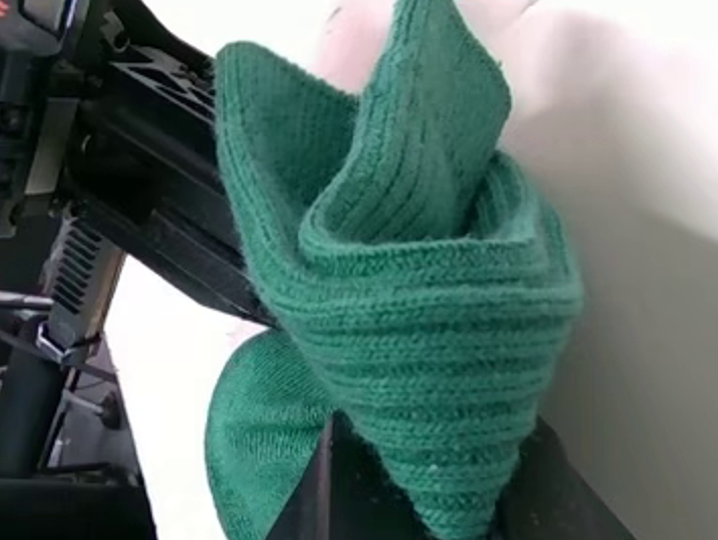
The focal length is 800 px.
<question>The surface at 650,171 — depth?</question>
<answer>12cm</answer>
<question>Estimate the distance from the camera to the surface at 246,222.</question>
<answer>8cm</answer>
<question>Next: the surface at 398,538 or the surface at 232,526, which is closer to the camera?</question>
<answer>The surface at 398,538</answer>
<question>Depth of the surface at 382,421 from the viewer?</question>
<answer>6cm</answer>
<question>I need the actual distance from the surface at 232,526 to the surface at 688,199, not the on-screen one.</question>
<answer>9cm</answer>
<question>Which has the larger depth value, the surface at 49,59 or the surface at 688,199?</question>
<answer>The surface at 49,59</answer>
